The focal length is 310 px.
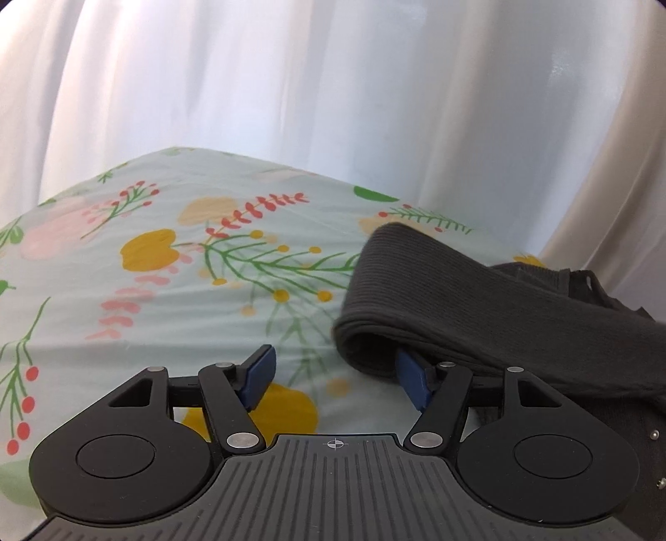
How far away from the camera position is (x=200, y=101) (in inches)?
15.68

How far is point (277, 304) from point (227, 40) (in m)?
0.394

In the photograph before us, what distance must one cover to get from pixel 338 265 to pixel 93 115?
485mm

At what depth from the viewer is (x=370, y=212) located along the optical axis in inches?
12.50

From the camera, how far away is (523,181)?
298mm

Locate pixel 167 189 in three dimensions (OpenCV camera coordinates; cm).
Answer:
(-19.7, -10.1, 31.8)

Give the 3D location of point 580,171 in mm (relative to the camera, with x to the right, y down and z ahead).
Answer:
(272, -115, 251)

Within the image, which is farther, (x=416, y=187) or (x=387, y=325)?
(x=416, y=187)

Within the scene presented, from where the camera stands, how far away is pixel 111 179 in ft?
1.098

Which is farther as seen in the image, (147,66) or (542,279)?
(147,66)

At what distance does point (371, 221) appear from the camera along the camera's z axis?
0.985ft

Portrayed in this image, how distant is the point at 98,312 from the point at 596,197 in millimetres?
468

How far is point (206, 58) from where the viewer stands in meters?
0.355

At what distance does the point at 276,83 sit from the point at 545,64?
12.79 inches

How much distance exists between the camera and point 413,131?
1.061ft

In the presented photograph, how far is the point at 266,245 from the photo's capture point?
0.819ft

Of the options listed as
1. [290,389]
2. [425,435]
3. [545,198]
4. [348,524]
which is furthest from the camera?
[545,198]

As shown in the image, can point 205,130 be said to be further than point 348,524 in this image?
Yes

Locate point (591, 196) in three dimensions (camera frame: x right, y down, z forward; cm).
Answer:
(28.1, -8.6, 24.6)

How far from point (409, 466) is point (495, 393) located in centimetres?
4.8

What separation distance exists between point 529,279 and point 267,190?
0.281 metres

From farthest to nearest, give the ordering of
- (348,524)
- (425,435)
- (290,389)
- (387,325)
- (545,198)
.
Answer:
(545,198), (290,389), (387,325), (425,435), (348,524)

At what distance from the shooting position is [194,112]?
41.3 cm
